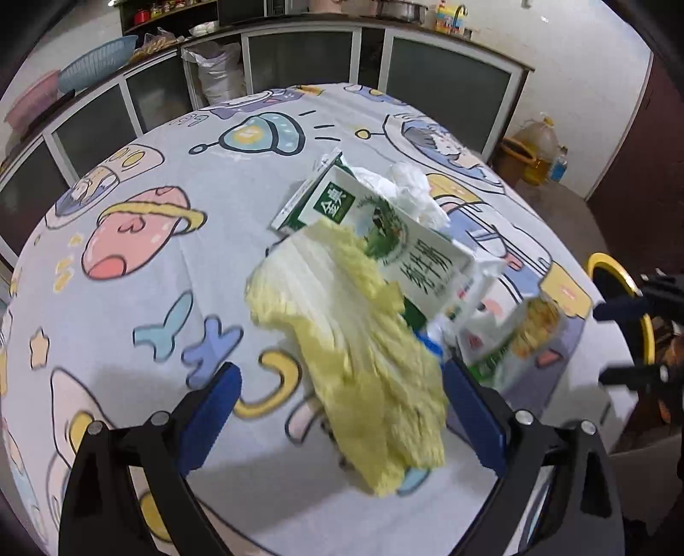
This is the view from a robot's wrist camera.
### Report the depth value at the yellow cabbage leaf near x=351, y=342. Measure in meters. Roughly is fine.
Approximately 0.17m.

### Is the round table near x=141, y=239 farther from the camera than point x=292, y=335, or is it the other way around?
The round table near x=141, y=239.

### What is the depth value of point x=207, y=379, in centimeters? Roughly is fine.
Approximately 16cm.

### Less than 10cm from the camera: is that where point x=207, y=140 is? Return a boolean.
False

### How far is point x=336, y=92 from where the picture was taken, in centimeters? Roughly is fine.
Approximately 44cm.

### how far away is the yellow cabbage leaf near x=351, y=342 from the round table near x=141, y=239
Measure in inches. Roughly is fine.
Approximately 9in.

